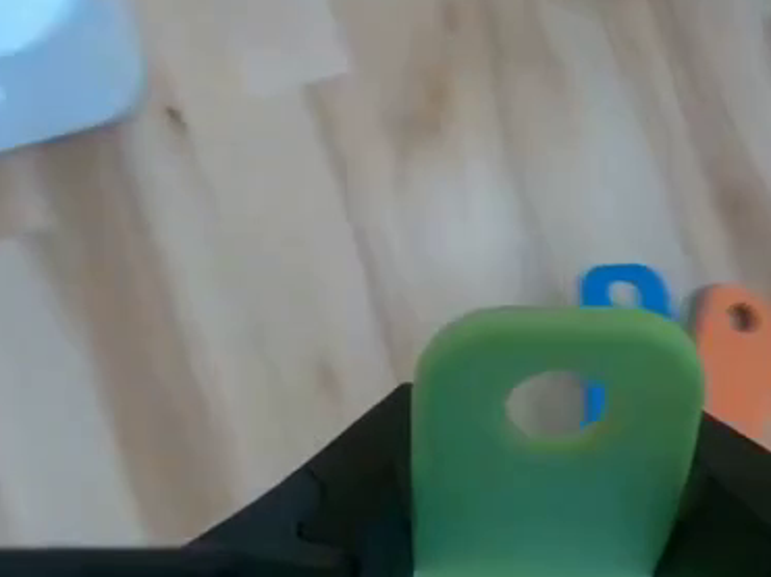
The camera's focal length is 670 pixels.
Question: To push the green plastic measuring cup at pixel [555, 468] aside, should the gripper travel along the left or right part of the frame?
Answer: Right.

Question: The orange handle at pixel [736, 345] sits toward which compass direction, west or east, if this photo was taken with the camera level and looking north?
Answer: East.

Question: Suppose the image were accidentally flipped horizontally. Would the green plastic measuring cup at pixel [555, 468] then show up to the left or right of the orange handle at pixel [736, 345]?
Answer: Right.

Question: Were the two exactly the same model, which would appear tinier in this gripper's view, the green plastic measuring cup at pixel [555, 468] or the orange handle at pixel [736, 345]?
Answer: The orange handle.

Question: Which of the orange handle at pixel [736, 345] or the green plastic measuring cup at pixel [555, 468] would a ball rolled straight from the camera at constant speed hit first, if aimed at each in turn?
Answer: The green plastic measuring cup.

